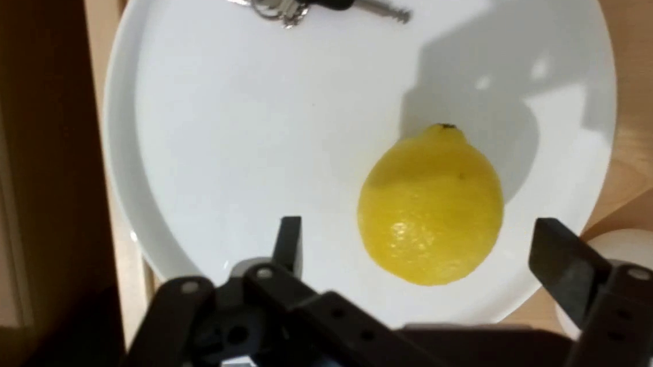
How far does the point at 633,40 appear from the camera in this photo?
0.721 ft

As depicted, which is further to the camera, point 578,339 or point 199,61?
point 199,61

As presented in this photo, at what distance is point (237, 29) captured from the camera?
0.213 meters

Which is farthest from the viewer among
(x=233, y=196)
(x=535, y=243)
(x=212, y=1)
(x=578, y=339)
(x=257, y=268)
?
(x=233, y=196)

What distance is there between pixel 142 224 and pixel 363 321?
0.173m

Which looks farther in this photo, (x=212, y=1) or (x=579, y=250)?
(x=212, y=1)

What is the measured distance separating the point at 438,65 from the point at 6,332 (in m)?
0.332

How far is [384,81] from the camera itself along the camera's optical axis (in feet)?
0.728

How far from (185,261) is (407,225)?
12.7 centimetres

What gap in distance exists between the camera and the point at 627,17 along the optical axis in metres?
0.217

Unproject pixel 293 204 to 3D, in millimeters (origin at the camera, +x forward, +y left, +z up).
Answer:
(236, 18, -12)

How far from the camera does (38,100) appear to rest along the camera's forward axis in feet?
0.986

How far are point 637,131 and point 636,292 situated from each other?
17.5 centimetres

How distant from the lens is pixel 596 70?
0.211 metres

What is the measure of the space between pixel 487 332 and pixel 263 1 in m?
0.174

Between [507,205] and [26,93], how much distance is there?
1.048 ft

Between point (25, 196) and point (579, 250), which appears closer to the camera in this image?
point (579, 250)

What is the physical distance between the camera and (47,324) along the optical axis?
12.28 inches

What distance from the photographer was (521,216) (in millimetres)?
241

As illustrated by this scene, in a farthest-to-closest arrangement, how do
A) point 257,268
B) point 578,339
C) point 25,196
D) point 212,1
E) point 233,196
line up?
point 25,196 → point 233,196 → point 212,1 → point 257,268 → point 578,339

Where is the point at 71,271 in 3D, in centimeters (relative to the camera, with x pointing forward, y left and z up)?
(33.3, 19.5, -6.8)

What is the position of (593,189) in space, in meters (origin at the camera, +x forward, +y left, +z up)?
(0.228, -0.147, -0.003)

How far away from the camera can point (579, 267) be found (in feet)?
0.412
